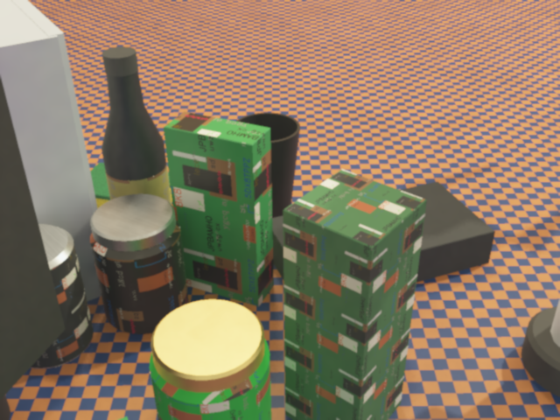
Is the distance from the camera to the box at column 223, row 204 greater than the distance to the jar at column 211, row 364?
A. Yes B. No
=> A
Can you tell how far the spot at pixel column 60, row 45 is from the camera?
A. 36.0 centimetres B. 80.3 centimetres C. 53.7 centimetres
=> C
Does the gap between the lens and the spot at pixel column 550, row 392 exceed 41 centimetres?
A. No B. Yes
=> B
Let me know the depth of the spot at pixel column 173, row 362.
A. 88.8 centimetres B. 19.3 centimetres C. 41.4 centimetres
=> C
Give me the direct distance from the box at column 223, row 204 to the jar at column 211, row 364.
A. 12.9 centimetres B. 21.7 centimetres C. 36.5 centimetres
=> B
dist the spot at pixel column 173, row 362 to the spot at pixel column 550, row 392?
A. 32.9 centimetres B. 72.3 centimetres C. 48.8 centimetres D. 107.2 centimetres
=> A
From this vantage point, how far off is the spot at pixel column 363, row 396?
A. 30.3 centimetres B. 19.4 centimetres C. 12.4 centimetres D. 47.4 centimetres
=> D
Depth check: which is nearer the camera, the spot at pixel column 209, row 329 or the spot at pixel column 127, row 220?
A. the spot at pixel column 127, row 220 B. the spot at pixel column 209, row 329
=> B
